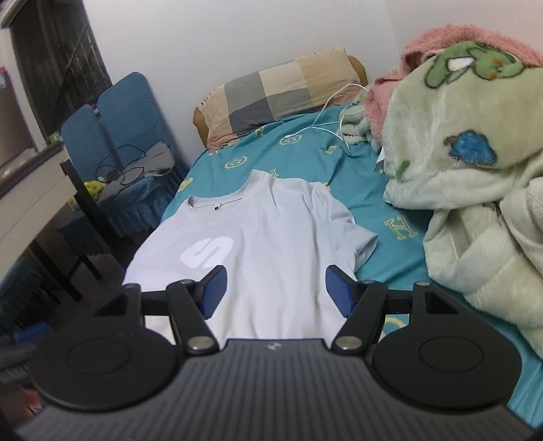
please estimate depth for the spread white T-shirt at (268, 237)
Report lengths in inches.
15.9 in

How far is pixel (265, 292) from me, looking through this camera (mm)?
320 mm

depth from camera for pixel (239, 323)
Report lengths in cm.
27.7 cm

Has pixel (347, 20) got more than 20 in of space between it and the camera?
yep

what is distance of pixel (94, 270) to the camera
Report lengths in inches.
49.0 in

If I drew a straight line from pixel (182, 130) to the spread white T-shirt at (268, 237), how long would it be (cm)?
114.4 cm

